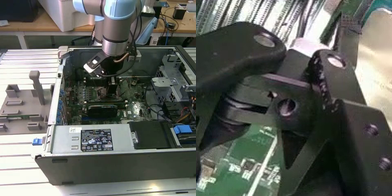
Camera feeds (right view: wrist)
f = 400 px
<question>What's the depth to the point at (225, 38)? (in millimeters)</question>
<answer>107</answer>
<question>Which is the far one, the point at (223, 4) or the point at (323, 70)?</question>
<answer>point at (223, 4)</answer>
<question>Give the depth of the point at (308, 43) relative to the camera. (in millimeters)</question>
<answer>132</answer>
